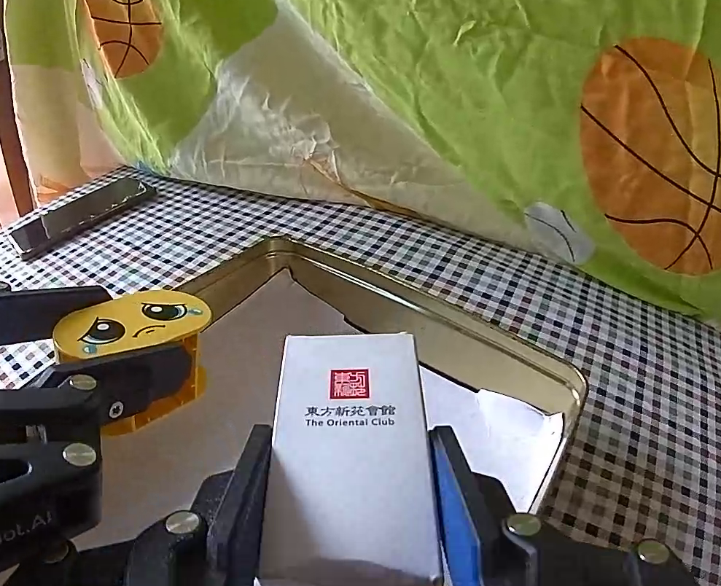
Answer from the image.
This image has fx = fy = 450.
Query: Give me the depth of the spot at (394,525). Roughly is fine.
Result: The depth is 9cm.
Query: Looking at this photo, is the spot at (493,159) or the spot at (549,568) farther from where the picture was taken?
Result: The spot at (493,159), by depth.
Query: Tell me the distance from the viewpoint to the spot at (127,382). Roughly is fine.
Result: About 11cm from the camera.
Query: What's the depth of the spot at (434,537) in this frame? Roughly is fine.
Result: I'd estimate 9cm.
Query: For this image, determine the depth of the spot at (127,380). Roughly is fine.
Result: Depth: 11cm.
